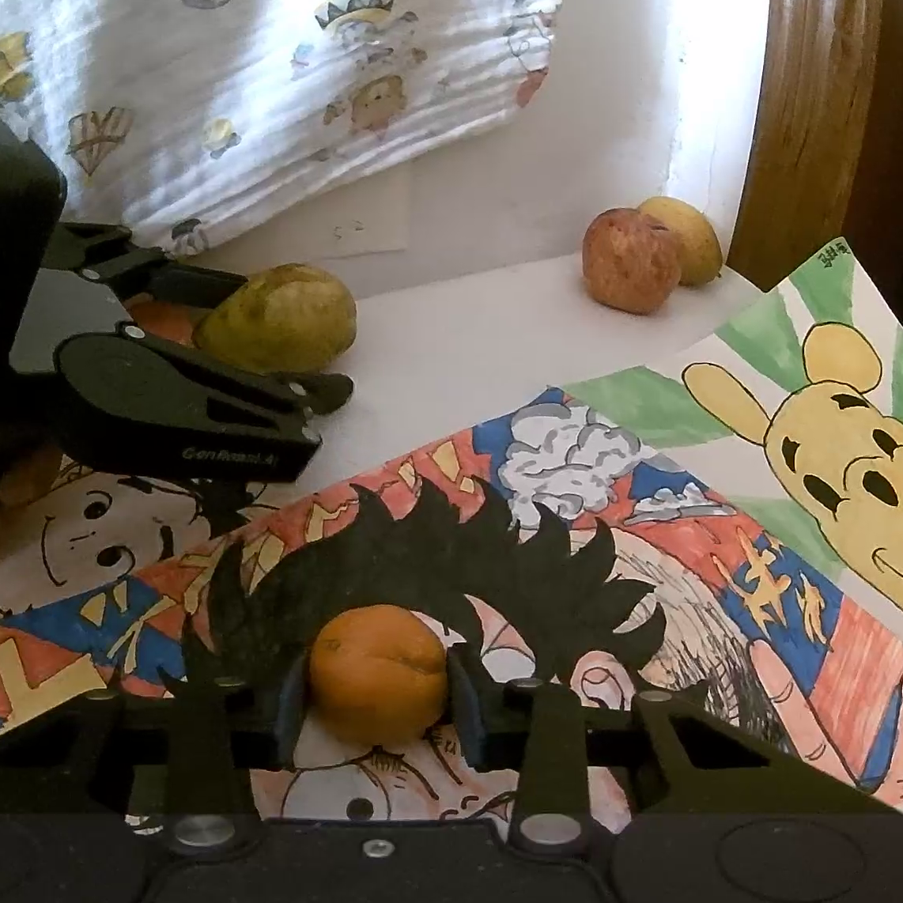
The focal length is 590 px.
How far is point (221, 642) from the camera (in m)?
0.177
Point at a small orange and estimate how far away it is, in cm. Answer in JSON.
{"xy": [378, 666], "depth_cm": 14.3}
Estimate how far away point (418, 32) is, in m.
0.199
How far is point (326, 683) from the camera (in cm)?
14.6
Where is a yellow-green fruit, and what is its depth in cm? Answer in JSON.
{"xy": [290, 320], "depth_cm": 23.9}
